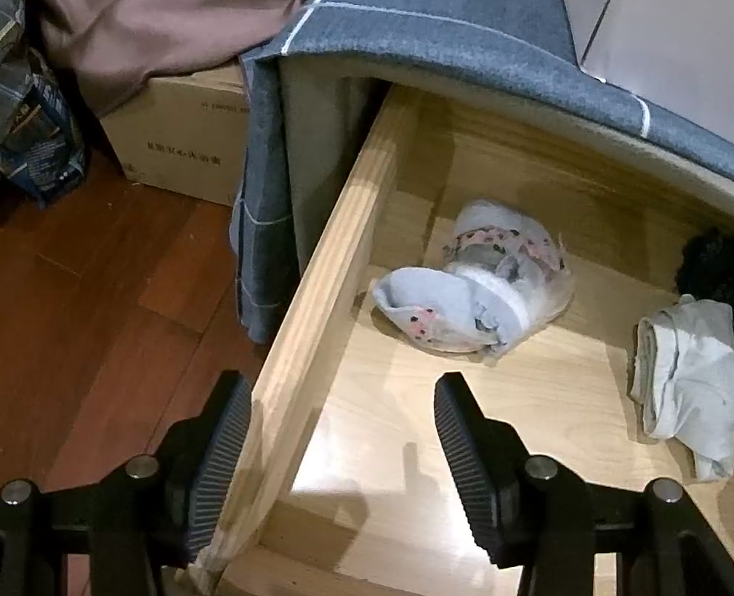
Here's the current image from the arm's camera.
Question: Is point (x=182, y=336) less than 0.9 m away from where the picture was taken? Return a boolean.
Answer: True

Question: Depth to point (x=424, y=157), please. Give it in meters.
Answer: The camera is 0.283 m from point (x=424, y=157).

